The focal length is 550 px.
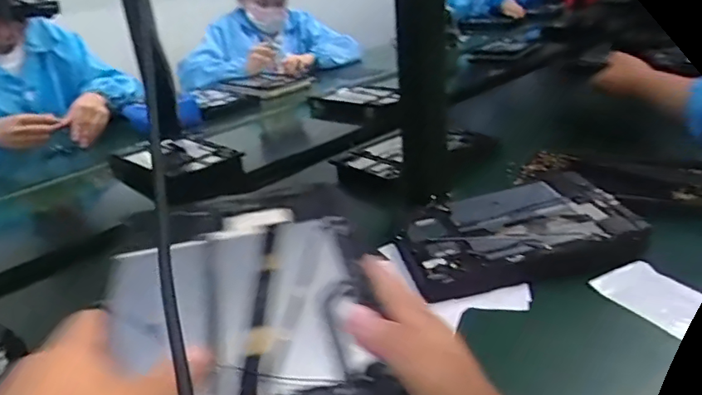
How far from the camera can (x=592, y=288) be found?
1.737 ft

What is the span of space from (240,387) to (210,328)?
1.76 inches

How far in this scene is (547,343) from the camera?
0.500 meters

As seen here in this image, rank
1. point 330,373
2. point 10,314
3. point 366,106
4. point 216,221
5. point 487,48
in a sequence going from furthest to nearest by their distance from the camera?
point 487,48, point 366,106, point 10,314, point 216,221, point 330,373

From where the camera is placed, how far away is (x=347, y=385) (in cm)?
25.2

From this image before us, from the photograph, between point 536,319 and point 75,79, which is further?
point 75,79

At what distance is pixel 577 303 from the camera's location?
1.708 ft

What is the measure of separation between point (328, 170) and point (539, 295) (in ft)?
1.479

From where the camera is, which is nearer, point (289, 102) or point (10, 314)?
point (10, 314)

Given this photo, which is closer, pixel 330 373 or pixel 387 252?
pixel 330 373

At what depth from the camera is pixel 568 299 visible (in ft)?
1.717

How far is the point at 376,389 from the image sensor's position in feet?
0.820

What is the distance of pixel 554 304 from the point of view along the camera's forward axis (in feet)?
1.716

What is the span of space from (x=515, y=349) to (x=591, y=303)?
0.089m

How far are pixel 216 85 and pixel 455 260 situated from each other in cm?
113.0

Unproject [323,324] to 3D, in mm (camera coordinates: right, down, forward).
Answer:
(-15, 67, 289)

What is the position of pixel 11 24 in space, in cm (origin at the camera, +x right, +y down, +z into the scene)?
(-68.5, -34.9, 111.0)

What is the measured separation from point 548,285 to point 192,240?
351mm

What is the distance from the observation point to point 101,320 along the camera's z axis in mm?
287

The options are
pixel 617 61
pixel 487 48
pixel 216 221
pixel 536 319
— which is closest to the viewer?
pixel 216 221

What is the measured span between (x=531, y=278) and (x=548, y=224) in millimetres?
84

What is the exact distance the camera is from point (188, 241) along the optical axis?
13.96 inches

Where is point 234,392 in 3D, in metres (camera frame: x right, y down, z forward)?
(-0.053, 0.089, 0.252)
